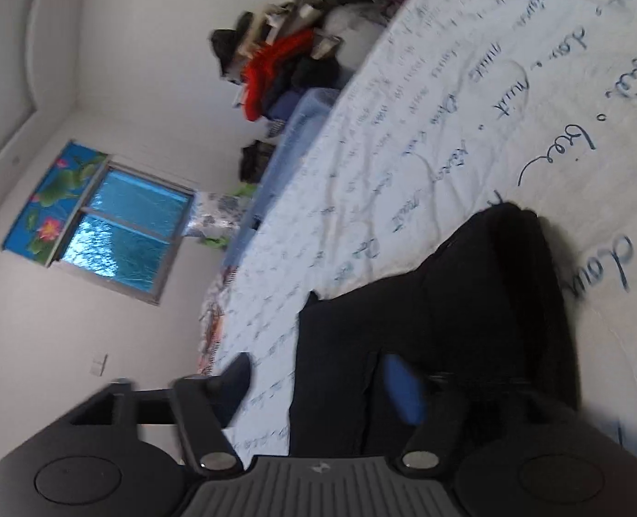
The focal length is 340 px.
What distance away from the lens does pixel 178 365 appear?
2403mm

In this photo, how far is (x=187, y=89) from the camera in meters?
2.648

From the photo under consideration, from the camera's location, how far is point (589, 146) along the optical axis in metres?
0.122

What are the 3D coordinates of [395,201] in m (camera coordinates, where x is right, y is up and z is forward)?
(0.069, 0.051, 0.302)

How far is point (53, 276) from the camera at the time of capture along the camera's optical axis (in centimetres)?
223.4

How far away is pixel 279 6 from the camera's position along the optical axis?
1.985m

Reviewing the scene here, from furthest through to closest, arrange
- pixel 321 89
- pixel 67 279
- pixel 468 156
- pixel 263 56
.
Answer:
pixel 67 279 > pixel 263 56 > pixel 321 89 > pixel 468 156

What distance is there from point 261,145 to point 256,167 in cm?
25.4

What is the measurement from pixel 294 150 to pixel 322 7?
4.646 feet

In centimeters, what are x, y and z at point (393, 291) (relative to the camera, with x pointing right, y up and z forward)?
(4.5, -2.0, 20.3)

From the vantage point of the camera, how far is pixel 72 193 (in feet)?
8.498

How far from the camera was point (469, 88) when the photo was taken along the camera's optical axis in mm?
235

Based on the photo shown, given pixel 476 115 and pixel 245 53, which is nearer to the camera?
pixel 476 115

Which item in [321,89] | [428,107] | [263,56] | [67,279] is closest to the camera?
[428,107]

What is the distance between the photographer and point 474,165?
8.21 inches

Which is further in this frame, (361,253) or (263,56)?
(263,56)

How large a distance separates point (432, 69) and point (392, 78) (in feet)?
0.387

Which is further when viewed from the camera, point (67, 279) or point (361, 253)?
point (67, 279)

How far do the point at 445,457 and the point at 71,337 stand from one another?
9.439 feet

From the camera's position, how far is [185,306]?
2642 millimetres

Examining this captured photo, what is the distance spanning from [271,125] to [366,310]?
7.402 feet

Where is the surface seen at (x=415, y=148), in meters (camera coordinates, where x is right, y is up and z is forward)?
(0.088, 0.102, 0.297)

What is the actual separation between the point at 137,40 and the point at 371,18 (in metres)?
1.989
